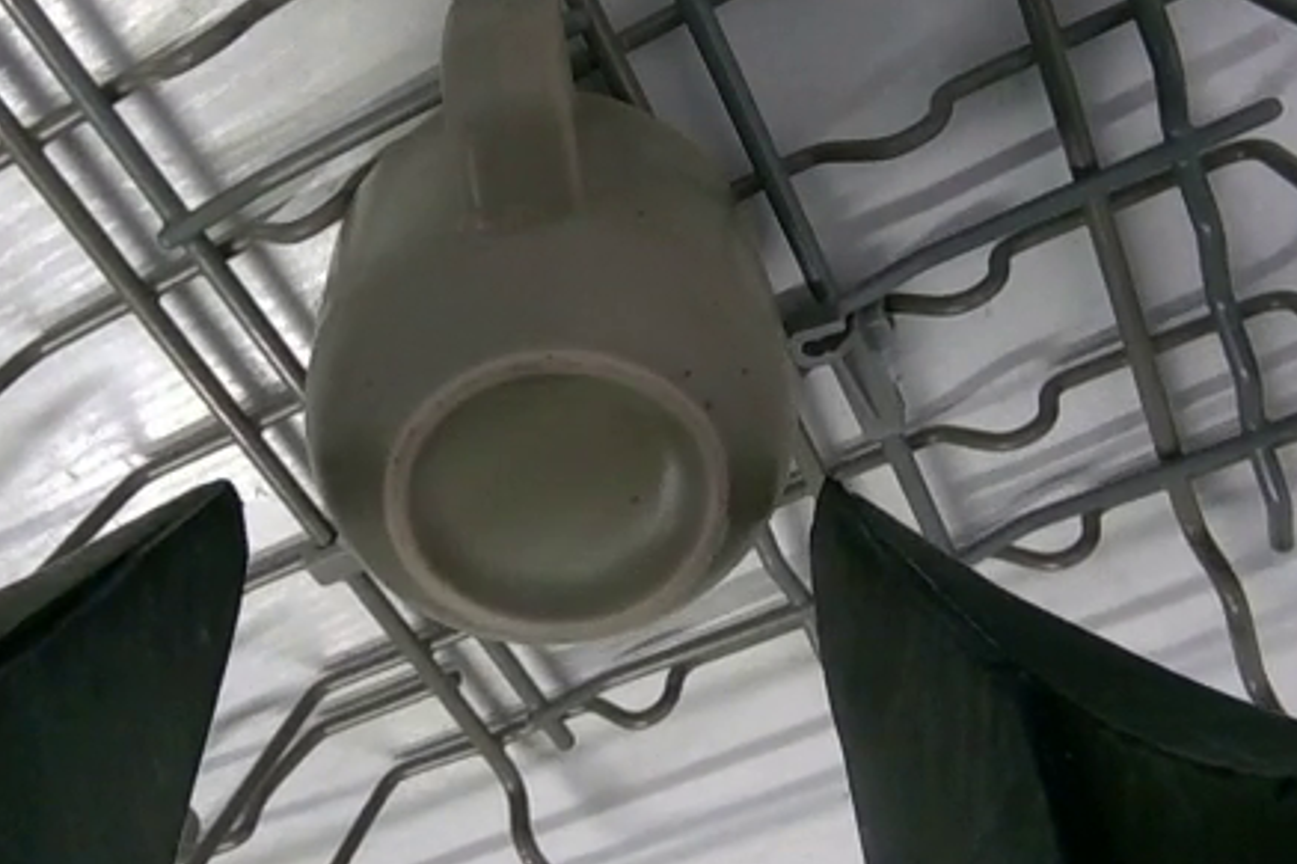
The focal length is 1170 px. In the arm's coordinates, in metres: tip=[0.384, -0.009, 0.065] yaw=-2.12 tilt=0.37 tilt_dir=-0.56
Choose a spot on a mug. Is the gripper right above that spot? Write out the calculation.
Mug: at (550, 408)
Going straight down, the gripper lands at: (521, 517)
Error right in the picture ~ 0.004 m
Error up in the picture ~ 0.021 m
Picture right, in the arm's axes = (cos(yaw), sin(yaw)) = (cos(-2.12), sin(-2.12)) = (-0.522, -0.853)
Picture up, in the arm's axes = (-sin(yaw), cos(yaw)) = (0.853, -0.522)
Move = error right * picture right + error up * picture up = 0.004 * (-0.522, -0.853) + 0.021 * (0.853, -0.522) = (0.016, -0.014) m
New position = tip + move = (0.384, -0.009) + (0.016, -0.014) = (0.400, -0.023) m
Distance to move = sqrt(0.016**2 + (-0.014)**2) = 0.021 m
Lined up (within 0.02 m)? 0.021 >= 0.02, so no
